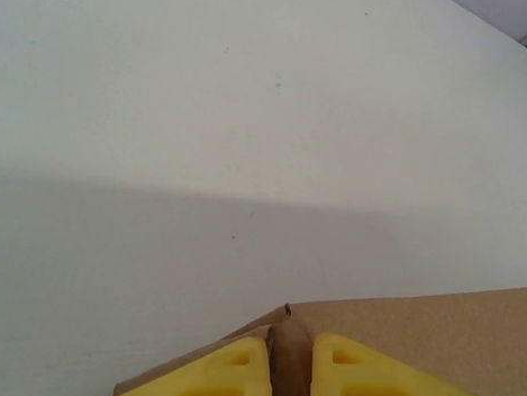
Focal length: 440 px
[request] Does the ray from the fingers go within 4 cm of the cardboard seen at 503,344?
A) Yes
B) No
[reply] B
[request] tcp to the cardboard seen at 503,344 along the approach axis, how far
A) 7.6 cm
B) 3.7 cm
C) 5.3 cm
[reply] B
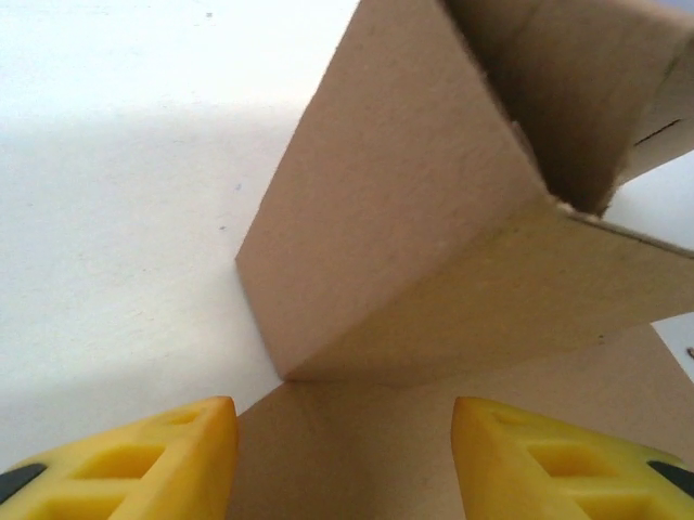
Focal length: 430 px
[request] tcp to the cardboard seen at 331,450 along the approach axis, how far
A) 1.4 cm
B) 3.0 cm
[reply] A
